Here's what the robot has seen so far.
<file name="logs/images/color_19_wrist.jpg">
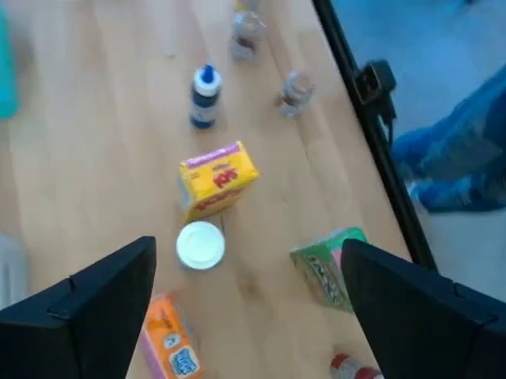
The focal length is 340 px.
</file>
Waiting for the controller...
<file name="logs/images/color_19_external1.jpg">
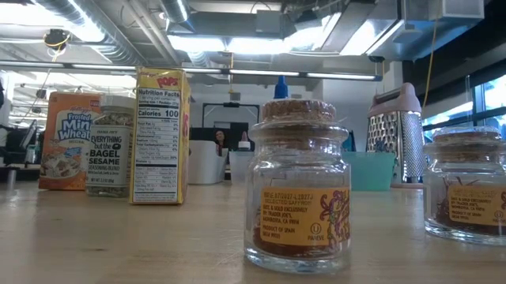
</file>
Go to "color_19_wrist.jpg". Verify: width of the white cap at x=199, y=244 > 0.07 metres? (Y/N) N
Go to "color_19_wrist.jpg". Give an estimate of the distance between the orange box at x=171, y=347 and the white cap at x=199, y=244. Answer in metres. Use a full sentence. A straight line from the orange box at x=171, y=347 to the white cap at x=199, y=244 would be 0.09 metres long.
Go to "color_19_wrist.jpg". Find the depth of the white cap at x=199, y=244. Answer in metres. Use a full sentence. The range from the camera to the white cap at x=199, y=244 is 0.32 metres.
